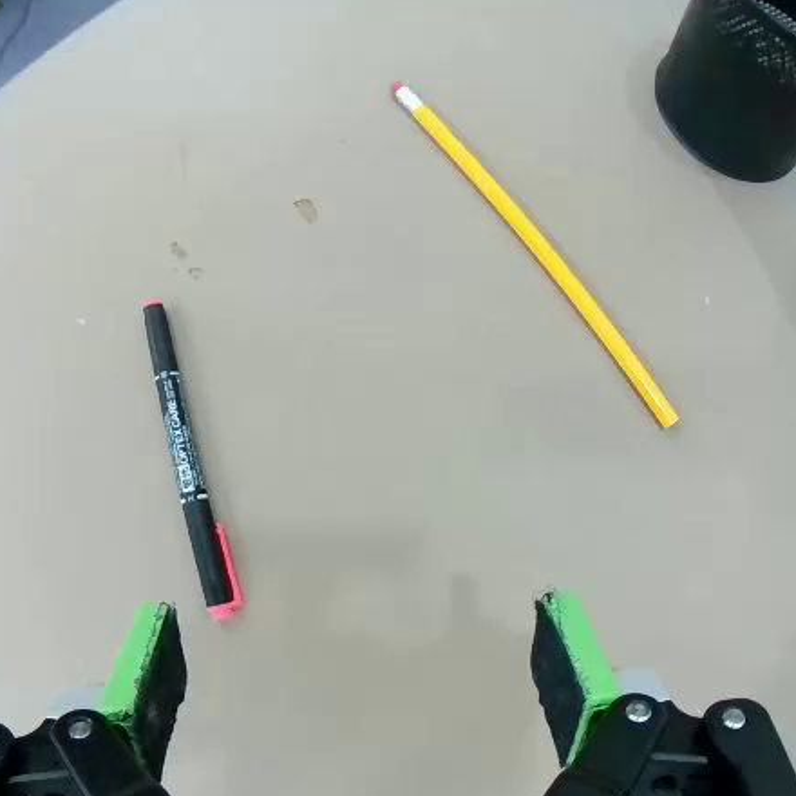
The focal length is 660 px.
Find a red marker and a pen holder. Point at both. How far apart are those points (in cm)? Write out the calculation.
Red marker: pixel (190, 462), depth ≈ 25.3 cm
Pen holder: pixel (778, 75), depth ≈ 17.0 cm
Offset across the image ≈ 25.6 cm
Depth offset = 25.3 − 17.0 = 8.3 cm
Total distance = √(offset across the image² + depth offset²) = √(25.6² + 8.3²) = 26.9 cm
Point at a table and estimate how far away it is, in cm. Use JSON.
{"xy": [355, 190], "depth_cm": 26.6}
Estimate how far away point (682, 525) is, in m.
0.230
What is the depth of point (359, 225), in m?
0.264
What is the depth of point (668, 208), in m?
0.244
